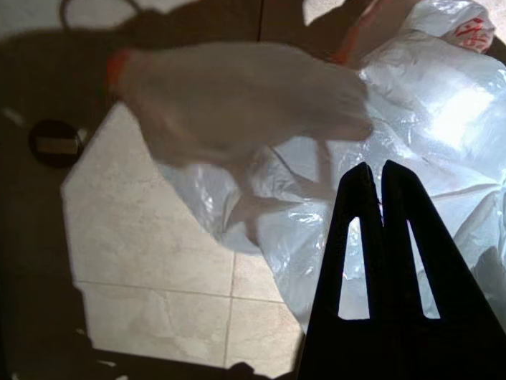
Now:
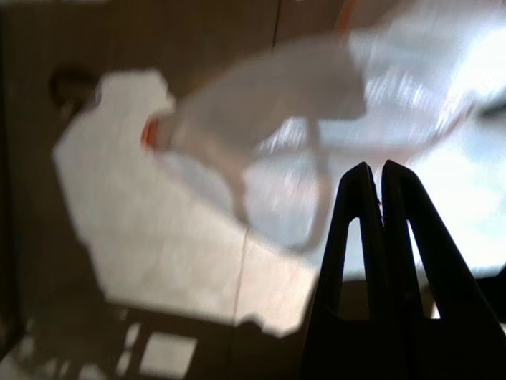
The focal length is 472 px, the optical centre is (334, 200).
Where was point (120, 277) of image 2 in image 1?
[106, 327]
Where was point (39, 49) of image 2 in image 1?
[18, 105]
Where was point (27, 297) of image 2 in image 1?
[13, 350]
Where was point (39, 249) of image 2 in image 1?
[23, 302]
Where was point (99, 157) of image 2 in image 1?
[82, 209]
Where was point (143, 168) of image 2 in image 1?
[126, 219]
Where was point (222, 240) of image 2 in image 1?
[209, 287]
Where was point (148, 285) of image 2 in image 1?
[135, 334]
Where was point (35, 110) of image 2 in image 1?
[16, 165]
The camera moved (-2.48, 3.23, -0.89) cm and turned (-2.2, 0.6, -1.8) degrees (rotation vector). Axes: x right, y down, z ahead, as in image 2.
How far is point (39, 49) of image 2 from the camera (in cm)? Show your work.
In image 1: (18, 105)
Lens distortion: small
With the camera's turn undone = (18, 105) rotated by (2.2, -0.6, 1.8) degrees = (11, 75)
Parallax in x = 11 - 39 = -28 px
Pixels from centre = 11 - 334 = -323 px
Depth = (focal length × move right - pixels from centre × move ahead) / parallax = (472 × (-2.48) - (-323) × (-0.89)) / (-28) = (-1170.56 - 287.47) / (-28) = -1458.03 / (-28) = 52.1 cm
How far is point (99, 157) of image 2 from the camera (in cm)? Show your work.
In image 1: (82, 209)
Lens distortion: small
With the camera's turn undone = (82, 209) rotated by (2.2, -0.6, 1.8) degrees = (76, 183)
Parallax in y = 183 - 157 = 26 px
Pixels from centre = 183 - 200 = -17 px
Depth = (focal length × move down - pixels from centre × move ahead) / parallax = (472 × 3.23 - (-17) × (-0.89)) / 26 = (1524.56 - 15.13) / 26 = 1509.43 / 26 = 58.1 cm
